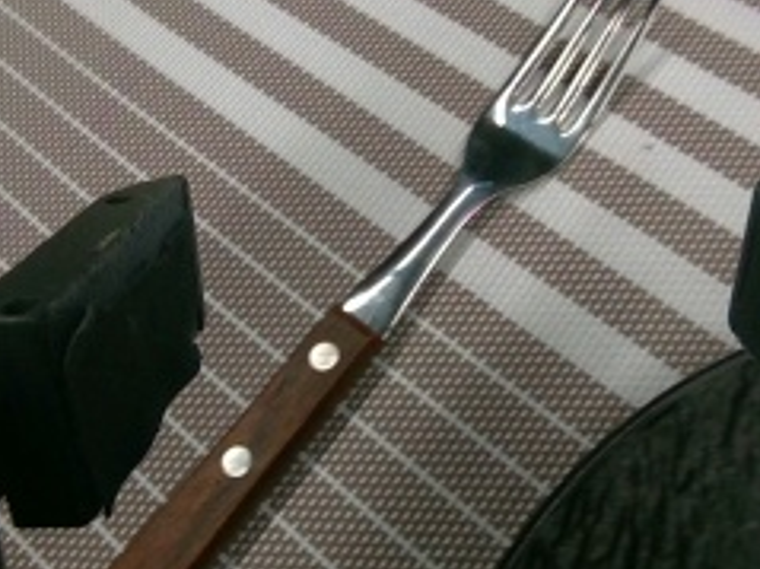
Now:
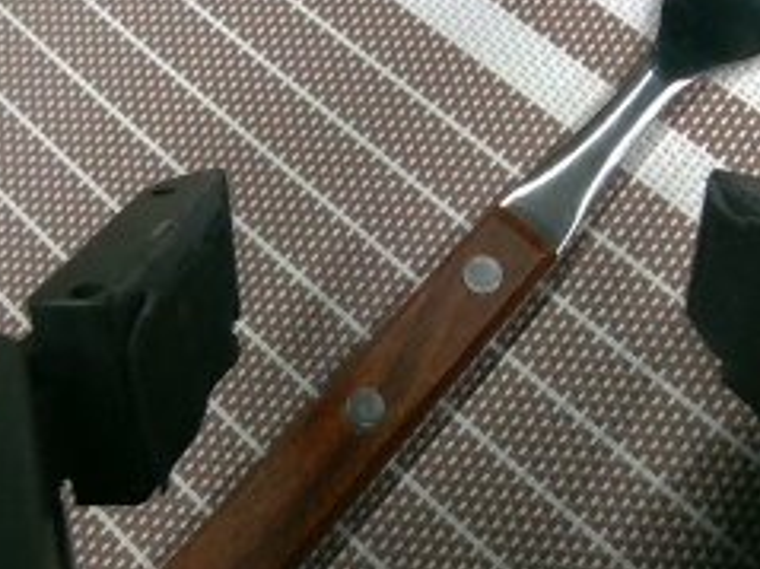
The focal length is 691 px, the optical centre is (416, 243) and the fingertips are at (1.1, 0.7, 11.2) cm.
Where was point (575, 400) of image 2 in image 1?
[405, 450]
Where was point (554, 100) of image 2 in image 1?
[390, 220]
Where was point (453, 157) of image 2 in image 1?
[314, 268]
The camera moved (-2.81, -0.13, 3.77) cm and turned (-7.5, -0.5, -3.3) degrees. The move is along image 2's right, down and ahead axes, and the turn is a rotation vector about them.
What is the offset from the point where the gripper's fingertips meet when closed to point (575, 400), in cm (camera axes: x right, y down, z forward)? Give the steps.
Same point in image 1: (405, 450)
Lens distortion: small
Without the rotation = (405, 450) rotated by (7.5, 0.5, 3.3) degrees = (402, 354)
Shift in x = 402 - 575 = -173 px
Pixels from centre = 402 - 416 = -14 px
Depth = (focal length × move right - pixels from centre × move ahead) / shift = (691 × (-2.81) - (-14) × 3.77) / (-173) = (-1941.71 - (-52.78)) / (-173) = -1888.93 / (-173) = 10.9 cm
Right of the camera = (x - centre x) × depth / focal length = (575 - 416) × 10.9 / 691 = 2.5 cm
Down from the camera = (y - centre y) × depth / focal length = (400 - 243) × 10.9 / 691 = 2.5 cm
Offset = (right, down, depth) - fingertips = (2.5, 2.5, 10.9) - (1.1, 0.7, 11.2) = (1.4, 1.8, -0.3) cm
Would the fingertips close on that exact spot? maybe
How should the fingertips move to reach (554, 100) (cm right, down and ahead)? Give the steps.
Same point in image 1: (390, 220)
Lens distortion: small
Without the rotation = (390, 220) rotated by (7.5, 0.5, 3.3) degrees = (400, 127)
Shift in x = 400 - 554 = -154 px
Pixels from centre = 400 - 416 = -16 px
Depth = (focal length × move right - pixels from centre × move ahead) / shift = (691 × (-2.81) - (-16) × 3.77) / (-154) = (-1941.71 - (-60.32)) / (-154) = -1881.39 / (-154) = 12.2 cm
Right of the camera = (x - centre x) × depth / focal length = (554 - 416) × 12.2 / 691 = 2.4 cm
Down from the camera = (y - centre y) × depth / focal length = (100 - 243) × 12.2 / 691 = -2.5 cm
Offset = (right, down, depth) - fingertips = (2.4, -2.5, 12.2) - (1.1, 0.7, 11.2) = (1.3, -3.2, 1.0) cm
Would the fingertips close on that exact spot? no
